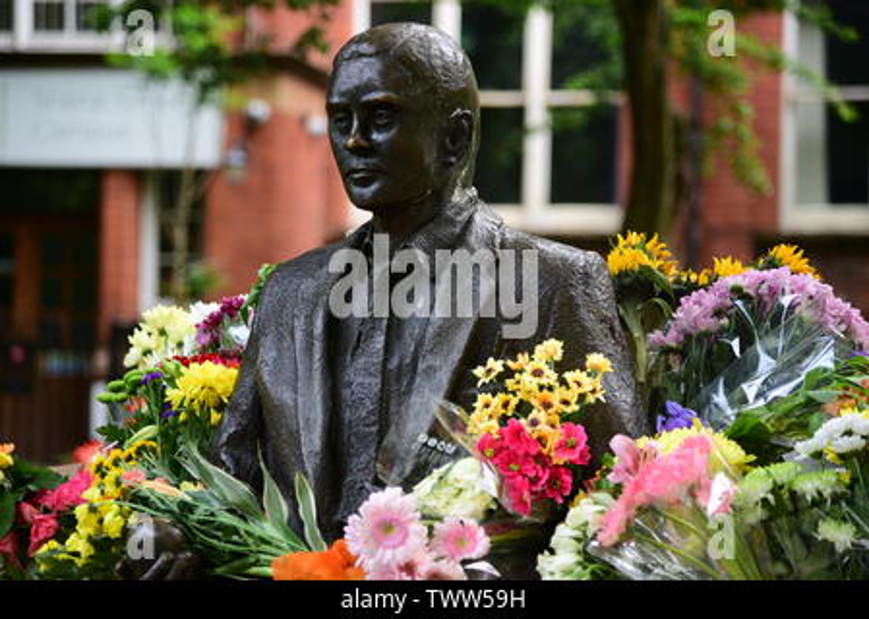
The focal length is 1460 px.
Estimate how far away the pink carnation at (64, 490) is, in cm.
368.8
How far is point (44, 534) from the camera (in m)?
3.60
